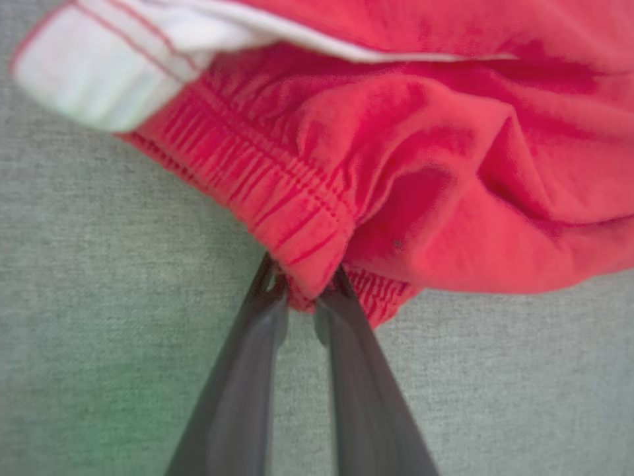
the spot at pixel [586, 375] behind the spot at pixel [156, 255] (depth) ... 0.052 meters
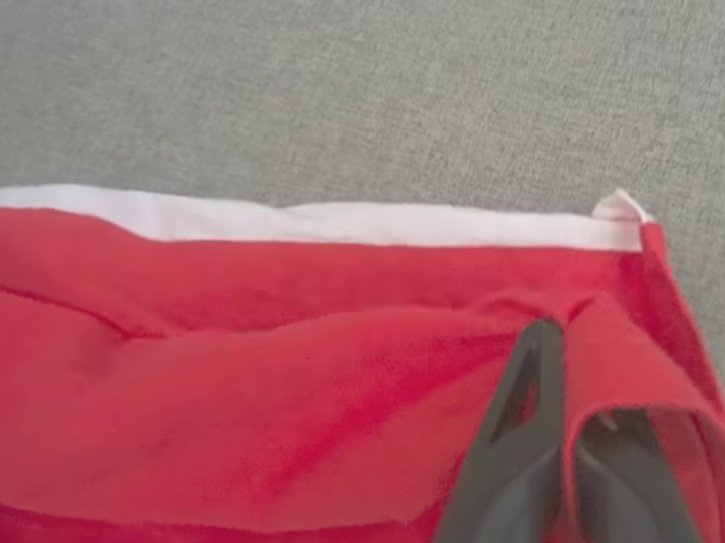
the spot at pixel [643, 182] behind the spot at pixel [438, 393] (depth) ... 0.024 meters
